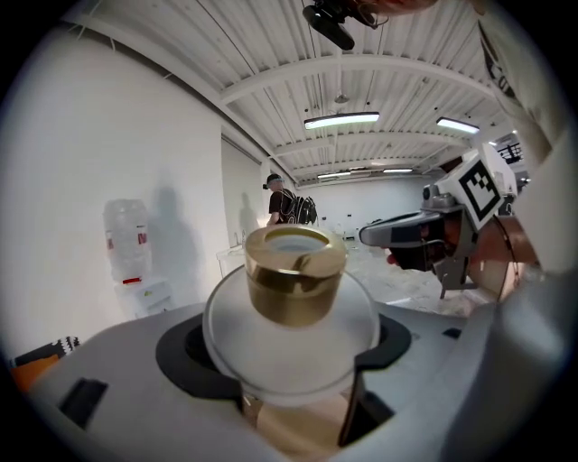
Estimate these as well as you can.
[INFO] estimated depth of point (391, 146): 10.2 feet
[INFO] point (390, 290) distance from point (201, 216): 8.7 feet
[INFO] camera range to point (390, 290): 5.4 feet
[INFO] point (383, 140) depth value: 8.4 feet
[INFO] point (362, 277) camera range: 7.4 feet
